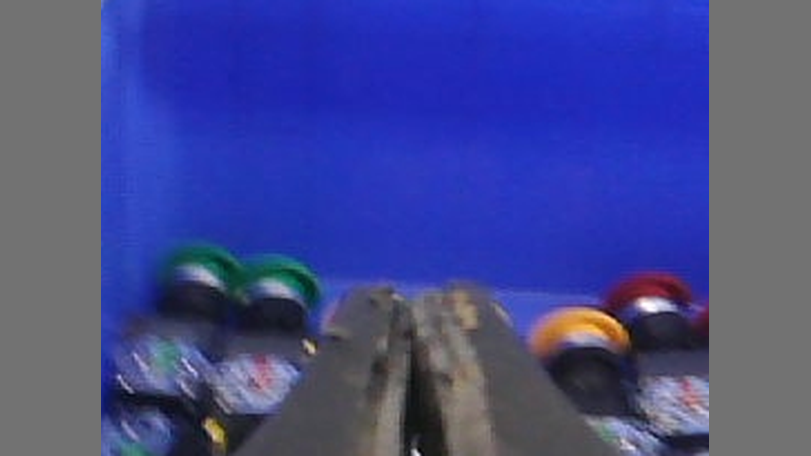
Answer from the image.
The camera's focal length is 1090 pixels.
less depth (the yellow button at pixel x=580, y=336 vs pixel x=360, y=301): pixel x=360, y=301
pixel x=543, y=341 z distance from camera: 44.8 cm
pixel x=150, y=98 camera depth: 43.6 cm
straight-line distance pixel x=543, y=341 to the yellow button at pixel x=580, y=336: 1.6 cm
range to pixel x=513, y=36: 42.6 cm
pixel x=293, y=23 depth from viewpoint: 42.4 cm
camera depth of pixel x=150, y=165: 44.8 cm
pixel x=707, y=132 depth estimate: 44.9 cm
